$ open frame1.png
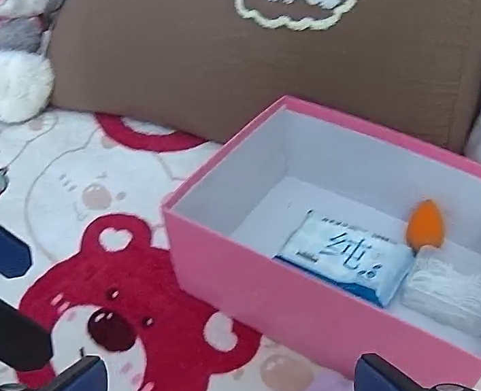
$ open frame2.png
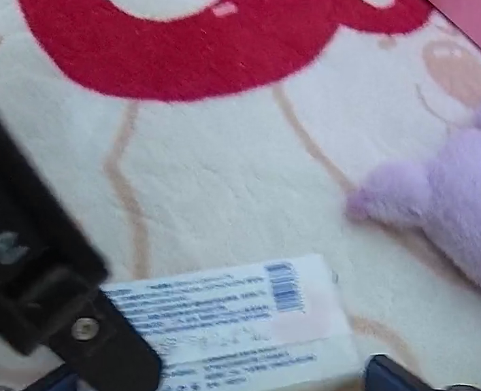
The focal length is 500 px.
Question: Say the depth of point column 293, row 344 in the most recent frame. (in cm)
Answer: 14.0 cm

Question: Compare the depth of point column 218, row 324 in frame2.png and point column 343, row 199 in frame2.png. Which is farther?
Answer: Point column 343, row 199 in frame2.png

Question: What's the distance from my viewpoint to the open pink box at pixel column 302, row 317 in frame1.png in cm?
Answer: 38.5 cm

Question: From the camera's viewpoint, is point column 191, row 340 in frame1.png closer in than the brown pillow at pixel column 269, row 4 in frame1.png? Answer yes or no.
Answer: Yes

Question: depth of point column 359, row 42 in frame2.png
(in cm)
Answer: 23.0 cm

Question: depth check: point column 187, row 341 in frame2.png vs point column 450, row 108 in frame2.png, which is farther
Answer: Point column 450, row 108 in frame2.png

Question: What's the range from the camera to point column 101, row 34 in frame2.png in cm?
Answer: 21.5 cm

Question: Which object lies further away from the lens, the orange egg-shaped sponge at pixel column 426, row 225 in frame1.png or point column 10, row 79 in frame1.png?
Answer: Point column 10, row 79 in frame1.png

